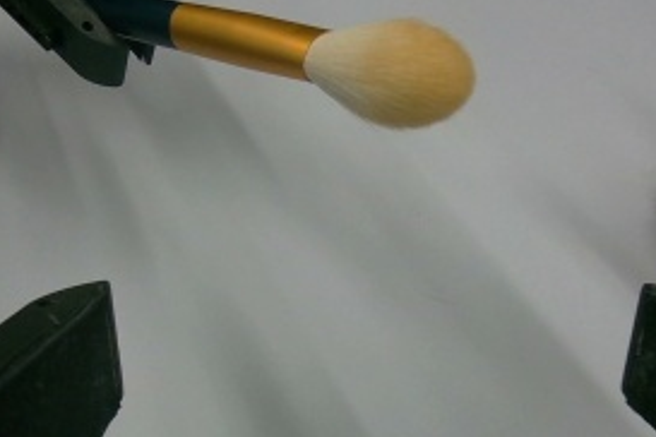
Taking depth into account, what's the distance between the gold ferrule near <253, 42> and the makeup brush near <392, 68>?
approximately 40mm
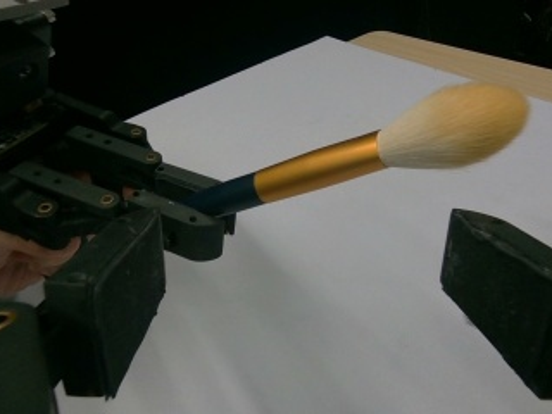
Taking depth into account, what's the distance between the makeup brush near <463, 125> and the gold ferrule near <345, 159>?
approximately 34mm
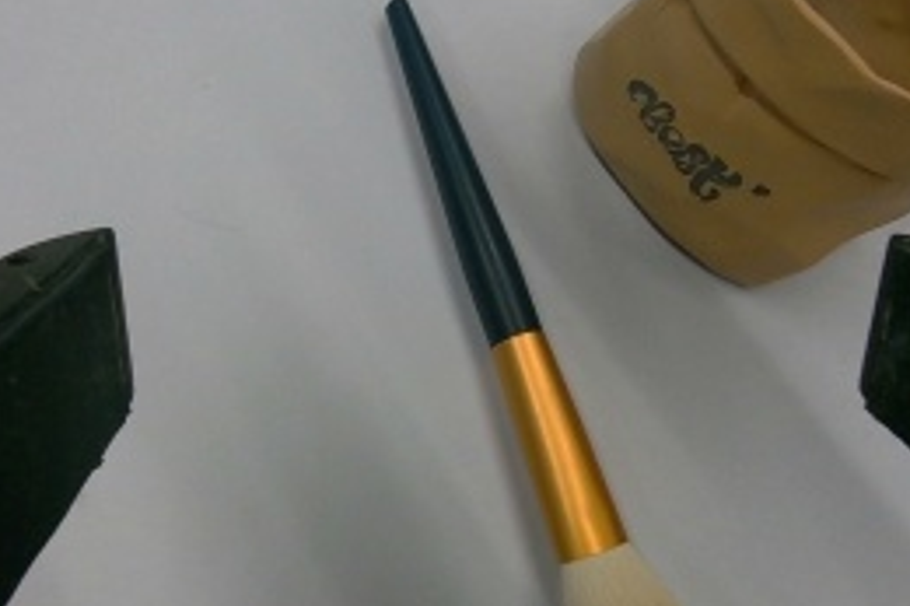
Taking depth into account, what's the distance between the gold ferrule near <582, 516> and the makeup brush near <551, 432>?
approximately 17mm
